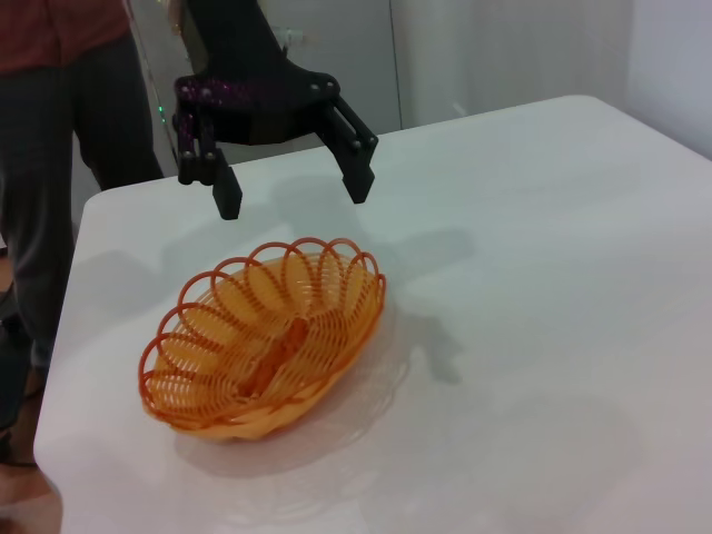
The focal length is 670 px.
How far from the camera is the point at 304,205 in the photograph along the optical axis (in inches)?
26.05

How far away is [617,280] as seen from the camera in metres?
0.517

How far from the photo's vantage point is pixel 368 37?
1.887m

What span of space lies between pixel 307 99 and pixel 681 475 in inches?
11.25

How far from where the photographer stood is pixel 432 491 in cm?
36.8

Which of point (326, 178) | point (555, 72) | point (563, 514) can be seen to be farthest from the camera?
point (555, 72)

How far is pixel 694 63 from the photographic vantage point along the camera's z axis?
2.303 ft

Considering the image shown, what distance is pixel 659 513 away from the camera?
0.347 m

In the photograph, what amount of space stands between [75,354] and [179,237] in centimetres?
16.6

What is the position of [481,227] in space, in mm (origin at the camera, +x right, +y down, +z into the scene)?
(105, -37, 600)

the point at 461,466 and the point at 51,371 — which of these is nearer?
the point at 461,466

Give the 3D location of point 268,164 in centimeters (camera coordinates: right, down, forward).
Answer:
(-10.6, -11.7, 75.0)

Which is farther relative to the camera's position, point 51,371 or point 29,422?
point 29,422

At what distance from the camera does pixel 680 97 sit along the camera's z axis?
2.412 ft

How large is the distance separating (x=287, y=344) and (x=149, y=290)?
0.511 ft

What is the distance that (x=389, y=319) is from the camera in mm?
499

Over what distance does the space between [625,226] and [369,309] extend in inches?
10.23

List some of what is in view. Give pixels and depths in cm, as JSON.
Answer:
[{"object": "basket", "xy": [267, 333], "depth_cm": 48.1}]
